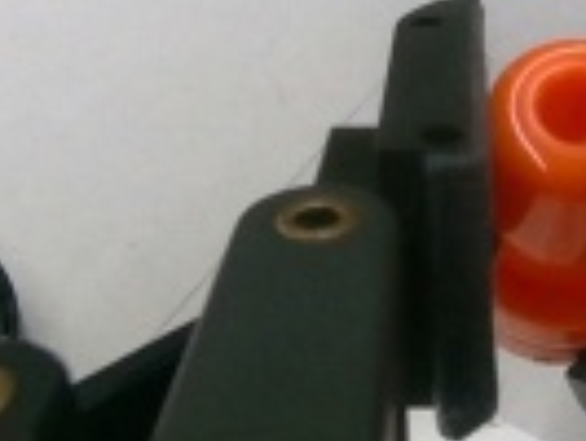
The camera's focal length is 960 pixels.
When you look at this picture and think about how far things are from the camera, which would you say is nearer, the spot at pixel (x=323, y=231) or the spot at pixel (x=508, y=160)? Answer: the spot at pixel (x=323, y=231)
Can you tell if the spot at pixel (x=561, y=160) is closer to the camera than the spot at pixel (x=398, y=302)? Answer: nope
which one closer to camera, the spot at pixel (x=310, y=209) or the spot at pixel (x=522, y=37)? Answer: the spot at pixel (x=310, y=209)
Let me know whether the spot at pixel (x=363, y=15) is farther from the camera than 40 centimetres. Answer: nope
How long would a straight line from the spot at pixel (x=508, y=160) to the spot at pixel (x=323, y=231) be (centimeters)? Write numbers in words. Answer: three centimetres
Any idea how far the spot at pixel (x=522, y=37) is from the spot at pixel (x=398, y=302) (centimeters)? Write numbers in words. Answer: twenty-two centimetres
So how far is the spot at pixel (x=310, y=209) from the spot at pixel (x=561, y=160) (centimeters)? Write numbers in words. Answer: three centimetres
